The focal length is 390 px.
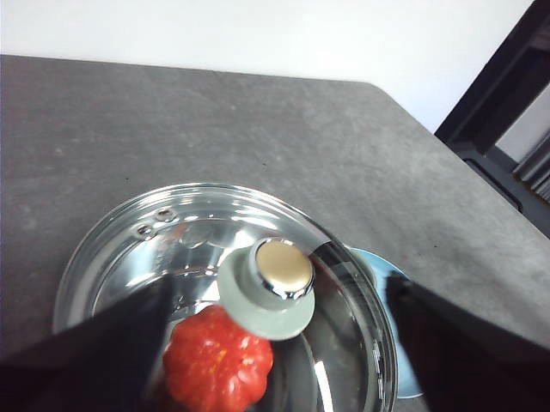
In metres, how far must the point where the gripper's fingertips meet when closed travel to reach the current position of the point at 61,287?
0.17

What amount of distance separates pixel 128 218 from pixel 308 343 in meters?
0.19

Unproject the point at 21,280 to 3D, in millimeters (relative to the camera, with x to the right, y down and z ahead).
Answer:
(-242, 69, 366)

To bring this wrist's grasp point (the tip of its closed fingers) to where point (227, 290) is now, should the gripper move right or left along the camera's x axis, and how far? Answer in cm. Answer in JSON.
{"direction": "left", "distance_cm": 3.4}

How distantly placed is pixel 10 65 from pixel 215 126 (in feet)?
1.00

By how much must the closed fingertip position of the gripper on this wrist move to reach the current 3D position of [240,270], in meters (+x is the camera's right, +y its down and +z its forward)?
(-0.026, 0.014, 0.117)

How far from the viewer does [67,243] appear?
16.16 inches

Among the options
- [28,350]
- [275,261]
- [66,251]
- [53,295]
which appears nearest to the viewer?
[28,350]

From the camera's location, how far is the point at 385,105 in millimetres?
1051

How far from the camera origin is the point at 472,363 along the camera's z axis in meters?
0.08

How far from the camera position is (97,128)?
0.55m

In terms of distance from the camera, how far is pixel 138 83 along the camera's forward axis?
663 millimetres

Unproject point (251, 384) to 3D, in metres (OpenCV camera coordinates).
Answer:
(-0.021, 0.124, 0.272)

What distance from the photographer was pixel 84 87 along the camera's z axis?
600 millimetres

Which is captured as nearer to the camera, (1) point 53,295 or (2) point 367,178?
(1) point 53,295

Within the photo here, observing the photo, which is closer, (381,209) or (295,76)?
(381,209)

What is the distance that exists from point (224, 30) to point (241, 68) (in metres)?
0.10

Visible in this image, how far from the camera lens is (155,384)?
0.31m

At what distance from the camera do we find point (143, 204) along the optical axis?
30.8 centimetres

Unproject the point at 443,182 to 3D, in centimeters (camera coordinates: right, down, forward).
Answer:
(35.3, -5.3, 85.6)

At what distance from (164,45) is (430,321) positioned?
28.14 inches

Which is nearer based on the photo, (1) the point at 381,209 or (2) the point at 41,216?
(2) the point at 41,216

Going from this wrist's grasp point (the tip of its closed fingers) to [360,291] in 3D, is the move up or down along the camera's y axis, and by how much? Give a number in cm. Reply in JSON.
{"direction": "down", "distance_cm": 4.7}

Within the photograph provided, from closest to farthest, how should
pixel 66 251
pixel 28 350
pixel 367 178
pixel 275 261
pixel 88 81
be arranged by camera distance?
pixel 28 350, pixel 275 261, pixel 66 251, pixel 88 81, pixel 367 178

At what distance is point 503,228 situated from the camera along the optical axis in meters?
0.81

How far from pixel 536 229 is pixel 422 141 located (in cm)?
32.1
